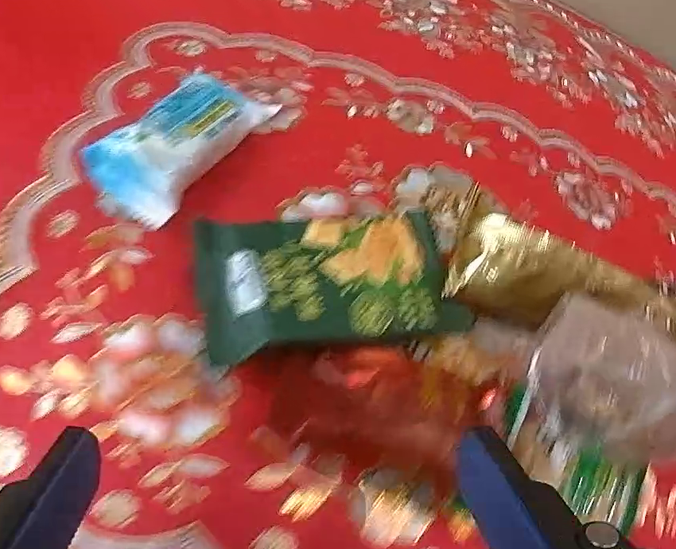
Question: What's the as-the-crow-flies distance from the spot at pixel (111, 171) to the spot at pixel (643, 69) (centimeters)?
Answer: 56.0 centimeters.

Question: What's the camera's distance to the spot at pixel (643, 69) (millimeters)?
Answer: 448 millimeters.

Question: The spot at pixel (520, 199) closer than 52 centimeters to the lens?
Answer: Yes.

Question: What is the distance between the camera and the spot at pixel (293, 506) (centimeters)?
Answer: 14.0 centimeters.

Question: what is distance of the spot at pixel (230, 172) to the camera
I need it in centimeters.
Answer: 20.2 centimeters.

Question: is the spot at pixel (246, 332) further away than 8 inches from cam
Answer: No.

